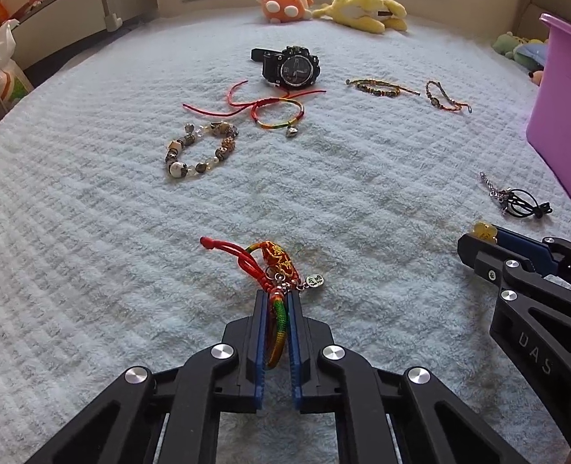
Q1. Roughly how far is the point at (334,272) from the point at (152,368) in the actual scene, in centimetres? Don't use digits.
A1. Ten centimetres.

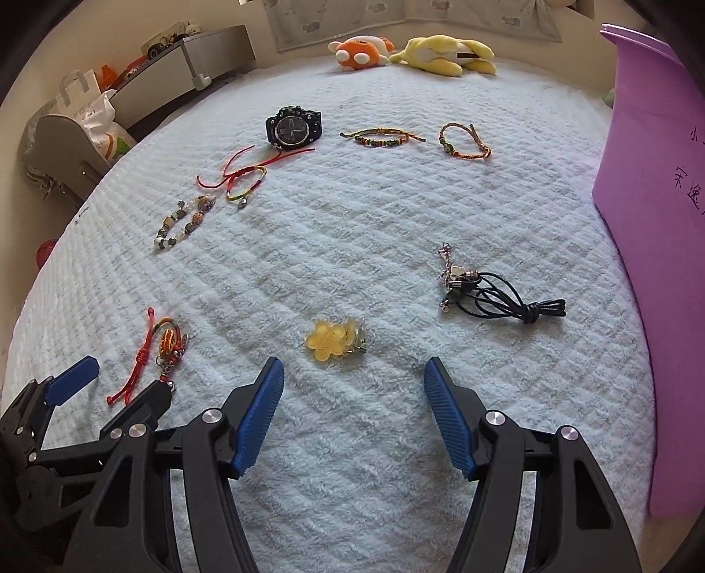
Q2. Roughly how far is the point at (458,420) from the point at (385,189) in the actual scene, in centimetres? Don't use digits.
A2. Seventeen centimetres.

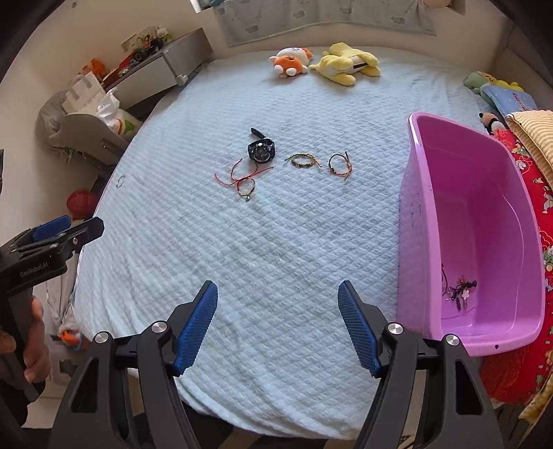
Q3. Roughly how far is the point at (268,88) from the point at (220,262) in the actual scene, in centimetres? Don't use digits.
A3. Sixty-four centimetres.

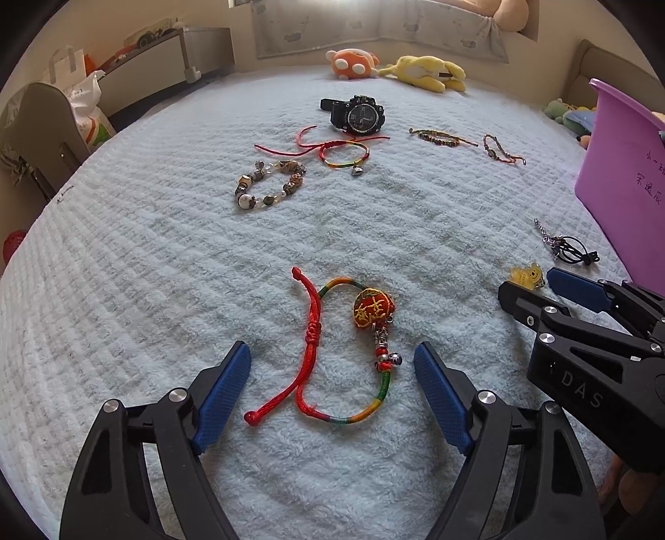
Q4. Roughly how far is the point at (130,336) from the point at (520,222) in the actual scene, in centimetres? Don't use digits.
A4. Thirty centimetres.

